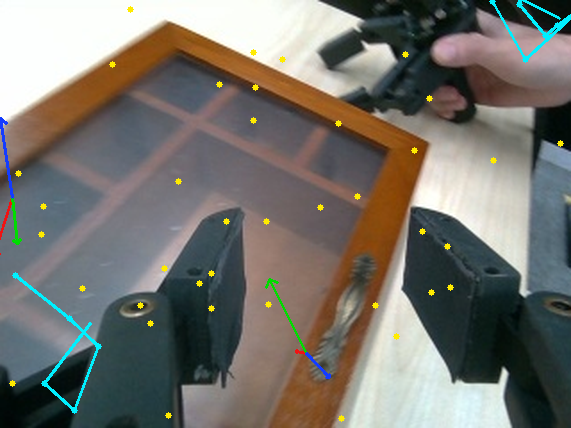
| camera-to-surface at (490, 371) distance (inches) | 2.9 |
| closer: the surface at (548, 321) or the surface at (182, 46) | surface at (548, 321) |
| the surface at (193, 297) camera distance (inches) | 2.8 |
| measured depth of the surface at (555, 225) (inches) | 54.8 |
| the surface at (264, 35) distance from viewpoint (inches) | 15.9 |
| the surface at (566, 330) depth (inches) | 2.4 |
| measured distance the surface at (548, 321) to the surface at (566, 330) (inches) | 0.1 |
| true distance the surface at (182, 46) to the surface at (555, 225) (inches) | 59.8 |
